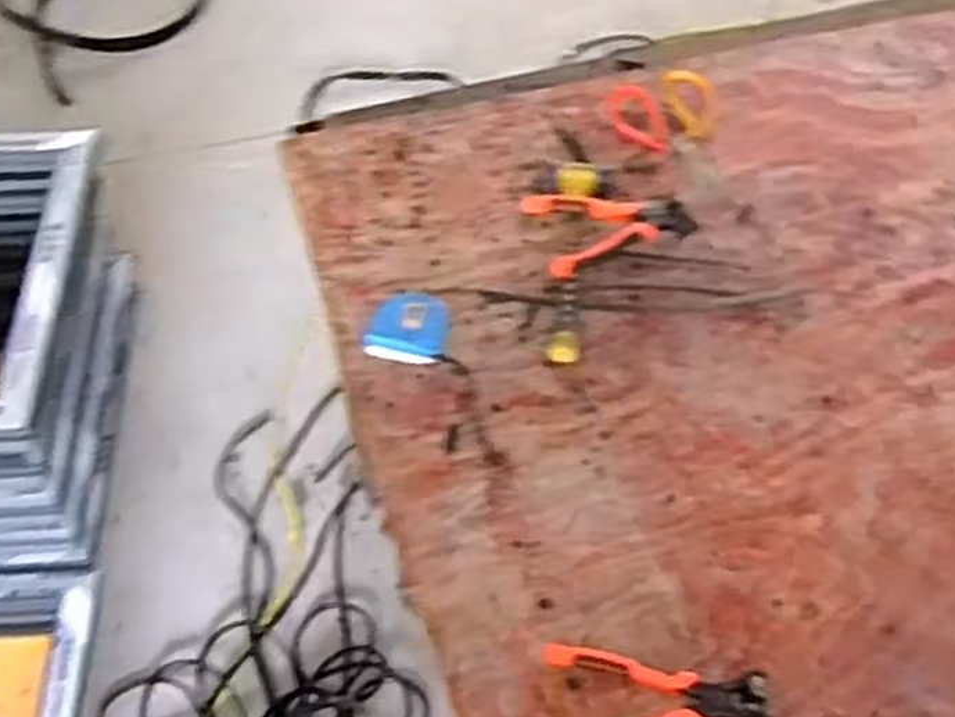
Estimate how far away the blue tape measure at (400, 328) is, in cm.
99.9
